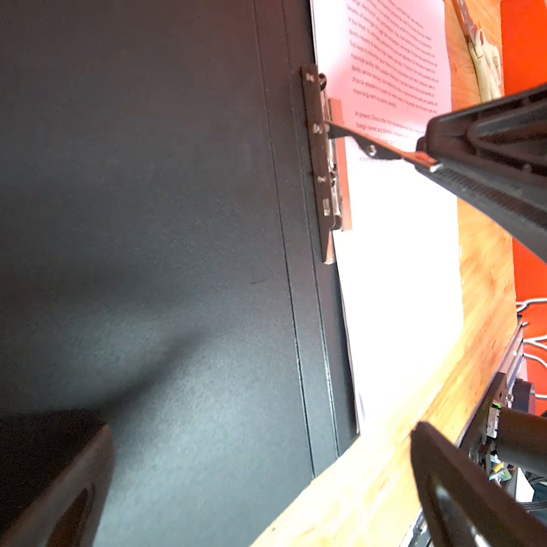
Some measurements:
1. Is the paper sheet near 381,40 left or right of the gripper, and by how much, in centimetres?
For the paper sheet near 381,40: 9 cm to the right.
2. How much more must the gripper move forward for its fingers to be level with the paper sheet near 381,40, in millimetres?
205 mm more.
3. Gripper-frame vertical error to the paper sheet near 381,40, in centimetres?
The TCP, moving up or down in the tool frame to center on the paper sheet near 381,40, needs to go 12 cm up.
